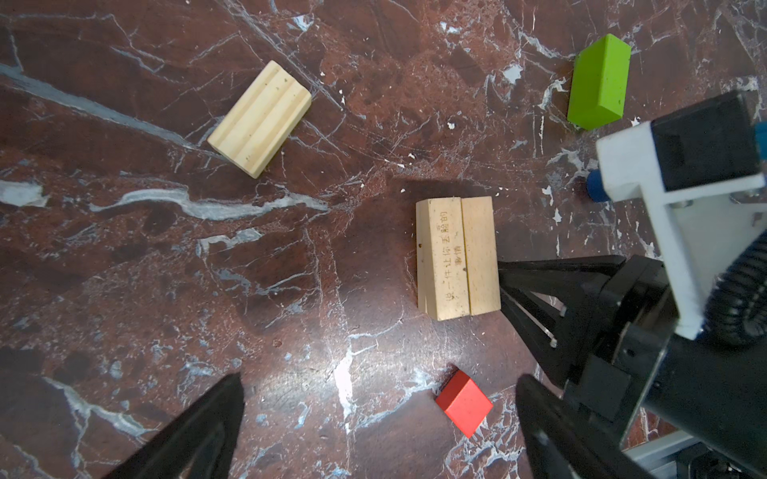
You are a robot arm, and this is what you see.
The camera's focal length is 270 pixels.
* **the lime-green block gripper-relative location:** right 7.4 in, up 4.0 in and forward 7.8 in
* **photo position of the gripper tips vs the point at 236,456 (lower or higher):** higher
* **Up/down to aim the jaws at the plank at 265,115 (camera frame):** up
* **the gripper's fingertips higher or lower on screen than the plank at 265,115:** lower
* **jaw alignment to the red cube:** right 2.4 in and down 3.9 in
